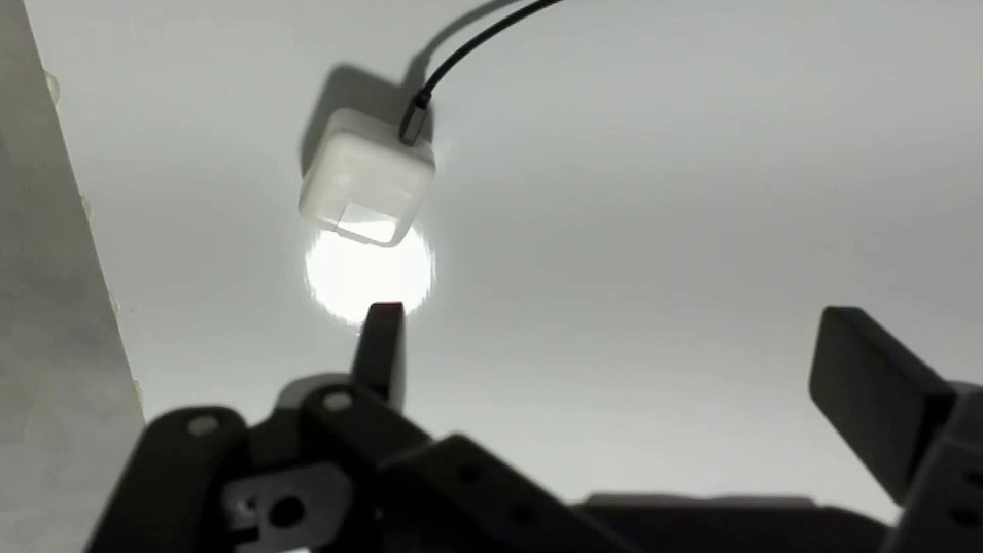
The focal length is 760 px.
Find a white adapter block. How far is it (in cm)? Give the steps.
Location: (367, 179)
Opposite edges: (342, 233), (390, 126)
Span in pixels = √((390 − 342)² + (233 − 126)²) = 117 px
Real span ≈ 4.6 cm
Depth = focal length × real span / span in pixels = 760 × 4.6 / 117 = 29.9 cm
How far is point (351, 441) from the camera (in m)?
0.105
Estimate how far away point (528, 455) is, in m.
0.414
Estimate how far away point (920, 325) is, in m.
0.395
